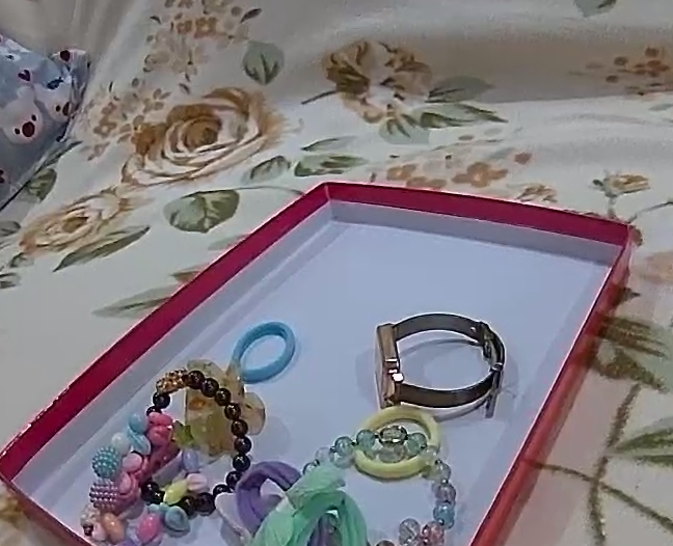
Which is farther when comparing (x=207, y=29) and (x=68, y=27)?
(x=68, y=27)

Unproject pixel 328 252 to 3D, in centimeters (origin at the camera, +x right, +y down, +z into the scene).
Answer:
(-0.5, -1.3, 41.5)

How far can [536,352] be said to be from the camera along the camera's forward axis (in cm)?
29.4

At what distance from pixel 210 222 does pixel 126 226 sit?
96 millimetres

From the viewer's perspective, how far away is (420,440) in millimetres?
246

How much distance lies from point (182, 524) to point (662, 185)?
0.364 metres

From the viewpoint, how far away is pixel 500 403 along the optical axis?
27.0 centimetres

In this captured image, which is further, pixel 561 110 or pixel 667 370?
pixel 561 110

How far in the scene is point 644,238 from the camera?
0.349 metres

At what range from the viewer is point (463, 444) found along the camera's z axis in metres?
0.253

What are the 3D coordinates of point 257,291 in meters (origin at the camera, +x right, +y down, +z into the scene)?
(-0.049, 0.010, 0.392)

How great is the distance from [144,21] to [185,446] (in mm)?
584

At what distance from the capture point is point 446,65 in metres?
0.565

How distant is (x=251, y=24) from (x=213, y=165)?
153 mm

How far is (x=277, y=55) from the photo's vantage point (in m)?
0.617

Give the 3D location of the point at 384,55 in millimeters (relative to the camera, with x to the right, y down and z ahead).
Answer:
(41, -206, 579)

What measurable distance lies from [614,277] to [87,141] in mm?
633

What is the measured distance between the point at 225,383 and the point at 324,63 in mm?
413

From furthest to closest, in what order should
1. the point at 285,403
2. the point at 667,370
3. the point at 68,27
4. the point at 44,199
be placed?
the point at 68,27, the point at 44,199, the point at 285,403, the point at 667,370

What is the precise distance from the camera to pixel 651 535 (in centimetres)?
18.9

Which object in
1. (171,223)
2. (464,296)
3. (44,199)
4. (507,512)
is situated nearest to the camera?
(507,512)

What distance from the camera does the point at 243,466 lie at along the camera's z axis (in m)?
0.257

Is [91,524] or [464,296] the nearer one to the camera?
[91,524]
